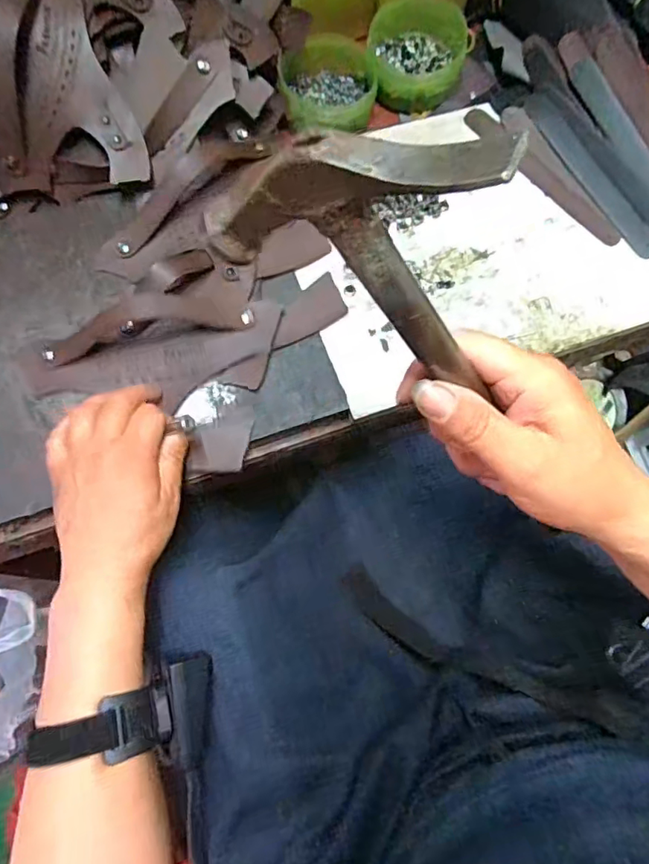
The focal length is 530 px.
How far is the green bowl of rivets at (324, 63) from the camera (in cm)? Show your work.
Edge pixels: (279, 82), (377, 82)
True size ≈ 10.3 cm
Size in pixels = 377 − 279 = 98 px
Distance from the camera = focal length × true size ÷ size in pixels = 530 × 10.3 ÷ 98 = 55.7 cm
